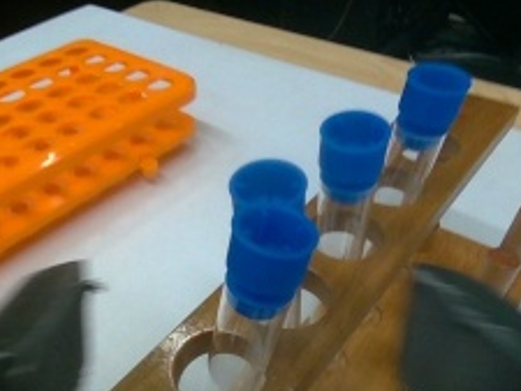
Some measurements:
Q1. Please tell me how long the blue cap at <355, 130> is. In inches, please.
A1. Roughly 0.8 in.

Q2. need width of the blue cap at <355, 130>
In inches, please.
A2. Close to 0.5 in.

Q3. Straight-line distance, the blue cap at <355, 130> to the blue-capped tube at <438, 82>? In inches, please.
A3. Looks like 1.4 in.

